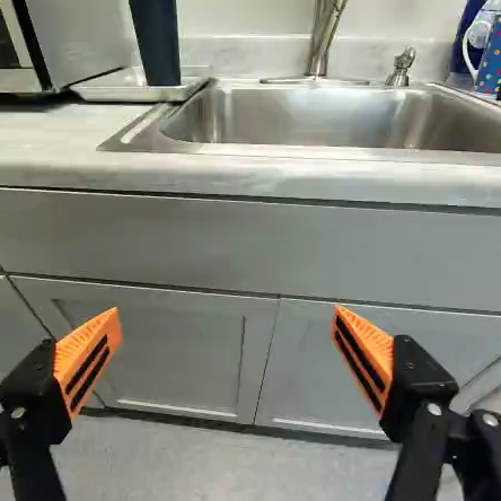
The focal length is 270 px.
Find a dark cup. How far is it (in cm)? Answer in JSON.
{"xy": [151, 0], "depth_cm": 44.9}
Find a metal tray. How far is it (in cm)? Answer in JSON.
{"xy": [131, 90], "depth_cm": 48.7}
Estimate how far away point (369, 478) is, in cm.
72.1
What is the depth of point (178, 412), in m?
0.762
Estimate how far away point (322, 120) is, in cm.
64.9
